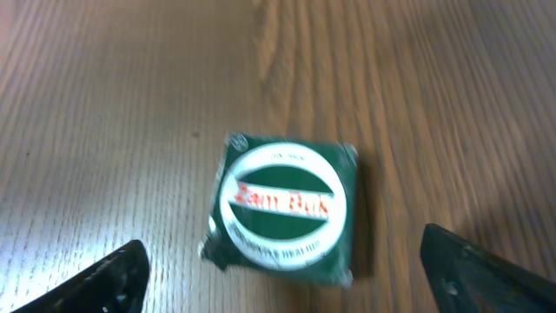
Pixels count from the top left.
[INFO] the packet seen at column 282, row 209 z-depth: 0.122 meters
